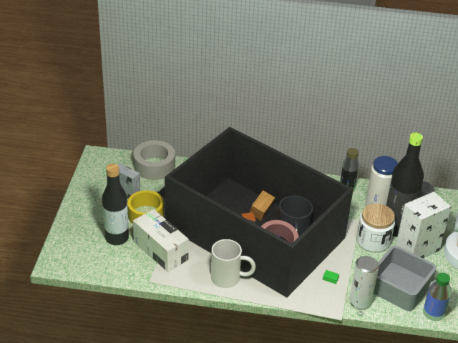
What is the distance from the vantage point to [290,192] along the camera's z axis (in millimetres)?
2355

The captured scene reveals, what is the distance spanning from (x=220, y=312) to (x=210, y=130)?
2.511 ft

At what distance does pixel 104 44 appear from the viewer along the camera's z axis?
2.652 metres

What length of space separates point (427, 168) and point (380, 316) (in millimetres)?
765

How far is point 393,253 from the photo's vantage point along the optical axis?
224.5 cm

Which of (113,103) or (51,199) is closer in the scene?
(113,103)

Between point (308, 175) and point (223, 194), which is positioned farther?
point (223, 194)

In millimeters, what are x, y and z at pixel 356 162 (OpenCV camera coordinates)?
(336, -24, 2403)

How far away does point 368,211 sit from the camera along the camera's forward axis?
227.0 cm

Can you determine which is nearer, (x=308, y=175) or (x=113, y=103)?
(x=308, y=175)

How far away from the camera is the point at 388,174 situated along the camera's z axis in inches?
90.92

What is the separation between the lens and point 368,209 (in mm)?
2276

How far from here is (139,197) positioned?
2371 mm

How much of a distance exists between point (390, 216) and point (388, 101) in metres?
0.495

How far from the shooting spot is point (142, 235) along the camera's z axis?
2.242 metres

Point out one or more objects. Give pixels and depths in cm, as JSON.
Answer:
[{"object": "block", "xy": [330, 276], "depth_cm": 220.7}]

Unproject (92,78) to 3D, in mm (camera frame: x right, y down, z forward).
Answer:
(-640, -435, 4288)

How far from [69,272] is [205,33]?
2.627 feet
